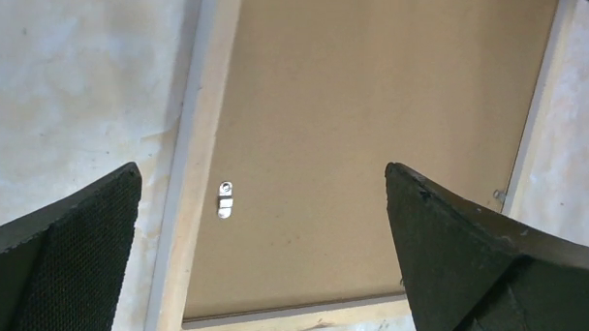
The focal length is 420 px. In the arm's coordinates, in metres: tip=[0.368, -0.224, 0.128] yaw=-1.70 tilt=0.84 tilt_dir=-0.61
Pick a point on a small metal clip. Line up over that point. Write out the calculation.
Small metal clip: pixel (225, 200)
Where the gripper would land: (179, 129)
Gap right in the picture ~ 0.030 m
Gap up in the picture ~ -0.048 m
Picture right, in the arm's axes = (cos(yaw), sin(yaw)) = (cos(-1.70), sin(-1.70)) = (-0.129, -0.992)
Picture up, in the arm's axes = (-sin(yaw), cos(yaw)) = (0.992, -0.129)
Move = gap right * picture right + gap up * picture up = 0.030 * (-0.129, -0.992) + (-0.048) * (0.992, -0.129) = (-0.051, -0.024) m
Target = tip + move = (0.368, -0.224) + (-0.051, -0.024) = (0.317, -0.248) m
Distance to move = sqrt((-0.051)**2 + (-0.024)**2) = 0.056 m
Lined up before moving (within 0.02 m)? 0.056 >= 0.02, so no
